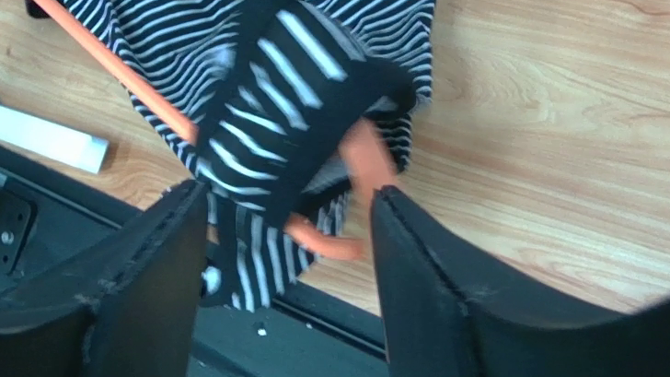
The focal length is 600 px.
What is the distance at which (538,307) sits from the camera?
3.03 inches

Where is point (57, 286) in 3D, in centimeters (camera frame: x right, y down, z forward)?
(-4.0, 1.4, 8.3)

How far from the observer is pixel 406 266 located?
0.338ft

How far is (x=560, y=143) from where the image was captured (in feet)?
1.310

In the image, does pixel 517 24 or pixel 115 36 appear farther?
pixel 115 36

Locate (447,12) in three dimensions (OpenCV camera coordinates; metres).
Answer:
(0.081, -0.128, 0.427)

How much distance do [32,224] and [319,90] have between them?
472 mm

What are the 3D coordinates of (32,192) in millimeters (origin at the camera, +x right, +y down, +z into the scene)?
(-281, 4, 532)

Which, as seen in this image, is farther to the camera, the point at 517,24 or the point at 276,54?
the point at 517,24

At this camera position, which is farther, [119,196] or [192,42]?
[119,196]

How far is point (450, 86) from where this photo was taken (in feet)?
1.389

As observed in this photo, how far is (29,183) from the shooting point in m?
0.537

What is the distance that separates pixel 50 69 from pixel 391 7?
339mm

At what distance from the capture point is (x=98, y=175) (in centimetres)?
51.4

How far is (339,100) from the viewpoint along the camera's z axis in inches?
5.85

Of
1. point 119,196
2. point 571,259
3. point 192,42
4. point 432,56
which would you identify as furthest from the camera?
point 119,196

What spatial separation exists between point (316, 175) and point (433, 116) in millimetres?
278

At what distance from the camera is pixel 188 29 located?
1.535 feet

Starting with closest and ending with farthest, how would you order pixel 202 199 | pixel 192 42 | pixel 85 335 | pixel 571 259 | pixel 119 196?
pixel 85 335 < pixel 202 199 < pixel 571 259 < pixel 192 42 < pixel 119 196

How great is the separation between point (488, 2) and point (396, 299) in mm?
355

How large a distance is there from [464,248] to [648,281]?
32.8cm

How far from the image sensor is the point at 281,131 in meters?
0.155

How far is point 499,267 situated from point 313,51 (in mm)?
76
